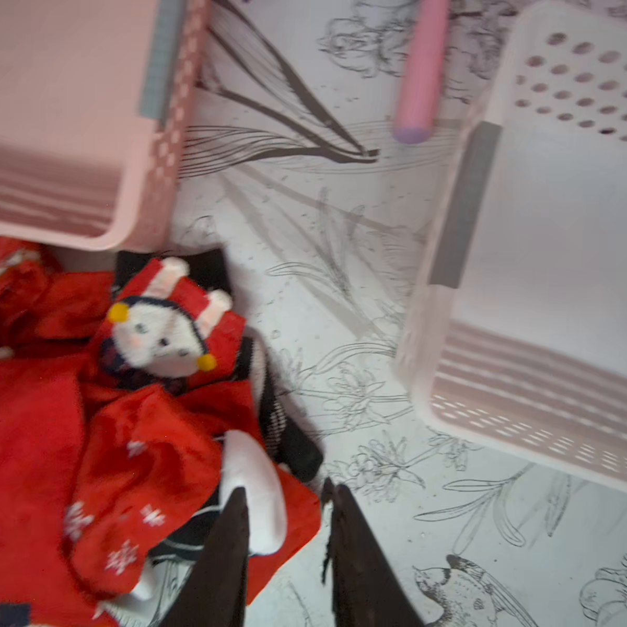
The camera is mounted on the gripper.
- The white basket at 599,347 sideways from the fingers: how far?
1. left by 22.1 cm
2. right by 22.1 cm
- 2
- How far forward along the gripper's pointing direction does the white basket at 599,347 sit relative to the gripper's fingertips?
1. 15.3 cm
2. 30.8 cm
- 1
- In the left-right direction, how far is the pink handle at 421,72 from the fingers?
1. left by 8.6 cm
2. right by 8.6 cm
- 2
